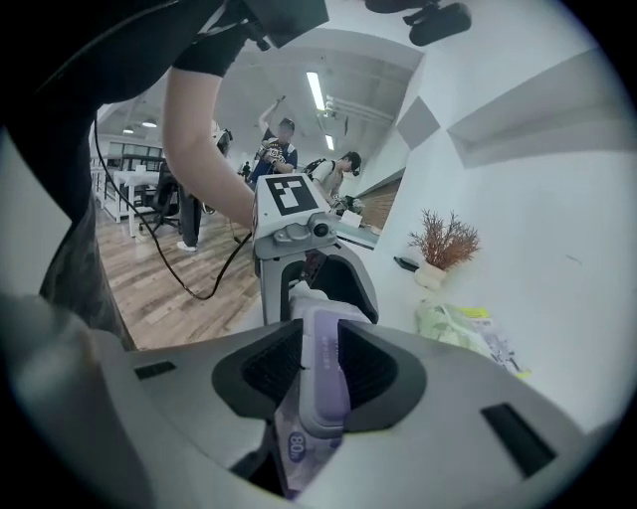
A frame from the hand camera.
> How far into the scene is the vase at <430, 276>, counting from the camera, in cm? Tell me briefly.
43.9 centimetres from the camera.
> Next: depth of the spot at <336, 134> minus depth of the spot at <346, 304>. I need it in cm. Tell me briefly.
368.9 centimetres behind.
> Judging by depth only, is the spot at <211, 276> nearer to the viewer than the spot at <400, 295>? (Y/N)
N.
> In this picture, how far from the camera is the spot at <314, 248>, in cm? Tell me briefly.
Roughly 17.9 centimetres from the viewpoint.
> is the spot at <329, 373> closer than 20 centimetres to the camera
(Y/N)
Y.
